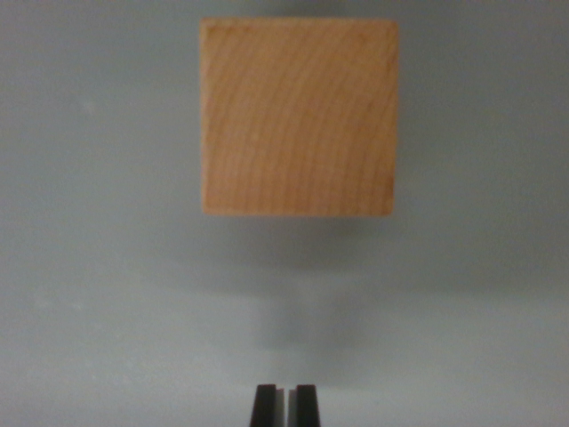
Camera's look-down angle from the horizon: 83°
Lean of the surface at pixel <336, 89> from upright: 90°
